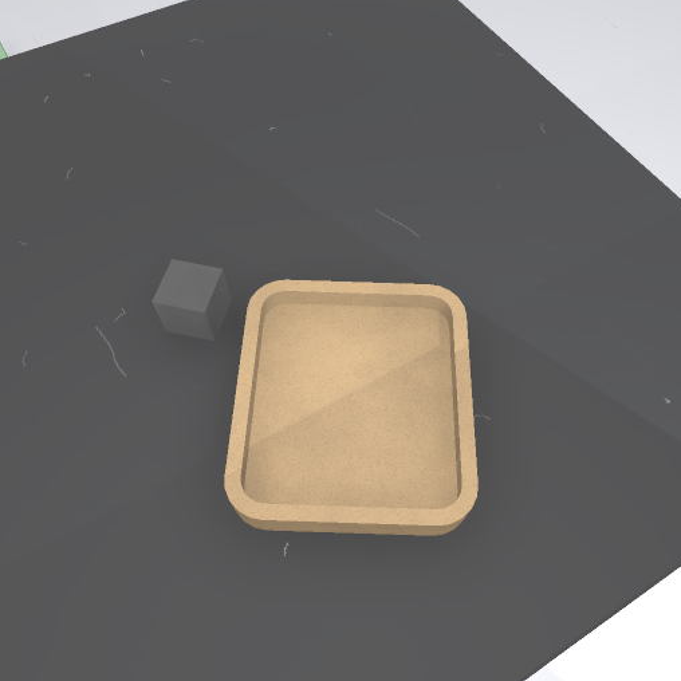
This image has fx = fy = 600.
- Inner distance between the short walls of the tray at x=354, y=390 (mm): 128
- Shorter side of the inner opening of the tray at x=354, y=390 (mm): 112
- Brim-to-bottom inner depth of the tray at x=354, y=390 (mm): 13
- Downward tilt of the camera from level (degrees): 59
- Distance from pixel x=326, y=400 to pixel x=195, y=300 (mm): 94
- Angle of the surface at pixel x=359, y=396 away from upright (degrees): 90
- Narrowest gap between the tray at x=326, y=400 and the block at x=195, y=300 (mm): 19
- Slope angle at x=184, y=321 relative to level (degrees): 90
